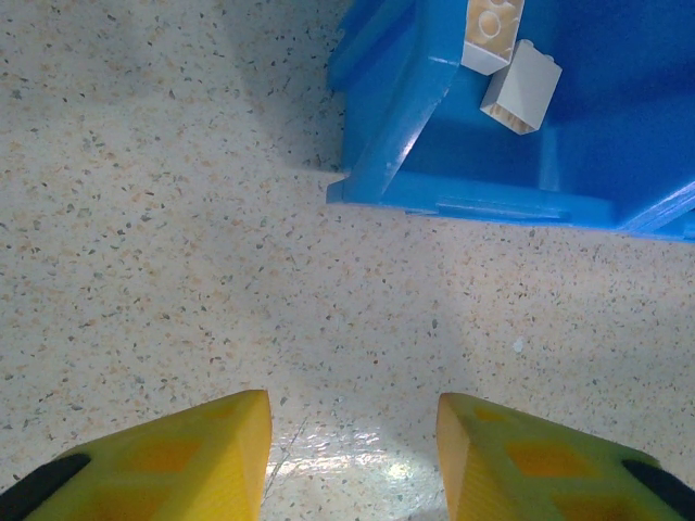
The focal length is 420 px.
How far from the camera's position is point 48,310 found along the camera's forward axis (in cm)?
18.3

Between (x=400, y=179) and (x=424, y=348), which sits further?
(x=424, y=348)

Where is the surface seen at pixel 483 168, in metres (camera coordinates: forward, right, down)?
(0.243, 0.079, -0.053)

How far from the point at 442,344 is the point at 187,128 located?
178 millimetres

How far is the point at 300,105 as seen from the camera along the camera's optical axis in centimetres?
21.0

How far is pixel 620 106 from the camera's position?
0.206 meters

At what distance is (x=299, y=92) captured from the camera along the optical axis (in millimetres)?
209

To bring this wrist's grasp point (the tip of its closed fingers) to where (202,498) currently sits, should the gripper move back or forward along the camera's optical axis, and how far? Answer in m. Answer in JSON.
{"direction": "back", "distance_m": 0.037}

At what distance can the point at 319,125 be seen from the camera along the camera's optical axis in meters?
0.214

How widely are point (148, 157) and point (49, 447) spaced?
13.7cm

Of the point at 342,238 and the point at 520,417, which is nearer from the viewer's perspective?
the point at 520,417

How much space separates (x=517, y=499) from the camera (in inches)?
2.09

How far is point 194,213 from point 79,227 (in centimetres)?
4.9

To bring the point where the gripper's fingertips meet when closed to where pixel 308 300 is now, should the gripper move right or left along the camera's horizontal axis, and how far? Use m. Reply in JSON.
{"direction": "left", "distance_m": 0.021}

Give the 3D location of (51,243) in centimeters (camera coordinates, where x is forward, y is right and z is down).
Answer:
(18.1, -12.8, -0.7)

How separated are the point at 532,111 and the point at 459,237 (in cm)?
7.9

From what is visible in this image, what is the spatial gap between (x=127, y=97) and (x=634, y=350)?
35.1 cm

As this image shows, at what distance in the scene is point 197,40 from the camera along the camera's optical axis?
19.3 centimetres

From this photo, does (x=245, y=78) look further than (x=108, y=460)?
Yes

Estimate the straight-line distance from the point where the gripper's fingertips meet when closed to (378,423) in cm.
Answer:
15.8

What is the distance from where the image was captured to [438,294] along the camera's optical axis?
0.801 feet

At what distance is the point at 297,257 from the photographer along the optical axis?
21.6 centimetres

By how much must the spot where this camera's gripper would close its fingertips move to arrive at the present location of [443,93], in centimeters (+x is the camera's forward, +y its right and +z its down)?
(2.6, 2.6, -8.1)

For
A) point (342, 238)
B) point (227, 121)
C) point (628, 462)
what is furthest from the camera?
point (342, 238)

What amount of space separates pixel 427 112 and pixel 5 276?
18.3cm

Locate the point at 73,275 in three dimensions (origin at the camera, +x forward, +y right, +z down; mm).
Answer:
(185, -121, 7)

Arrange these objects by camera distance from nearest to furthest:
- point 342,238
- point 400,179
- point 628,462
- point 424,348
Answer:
point 628,462
point 400,179
point 342,238
point 424,348
